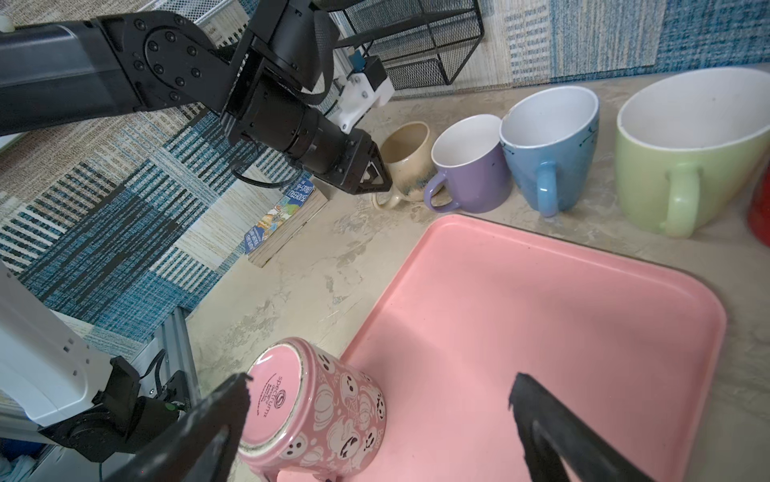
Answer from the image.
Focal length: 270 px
Input: How much space is there between your fingertips and the purple mug seen at <471, 191>, in cm? Digits only.
Output: 28.2
Input: Give me the fingertip distance to the pink mug seen at <314, 427>. I need it in cm. Digits only.
Output: 13.9
